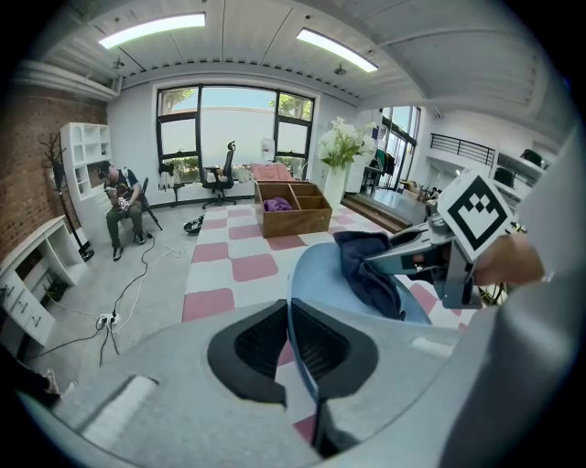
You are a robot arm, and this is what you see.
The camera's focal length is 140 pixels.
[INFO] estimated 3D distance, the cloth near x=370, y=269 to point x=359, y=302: 5 centimeters
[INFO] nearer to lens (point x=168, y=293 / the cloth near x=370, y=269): The cloth near x=370, y=269
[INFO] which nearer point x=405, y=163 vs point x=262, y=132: Point x=262, y=132
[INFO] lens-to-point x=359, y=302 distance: 16 centimeters
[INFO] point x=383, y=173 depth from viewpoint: 373 centimeters
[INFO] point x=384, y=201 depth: 319 centimeters
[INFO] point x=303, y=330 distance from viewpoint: 9 centimeters
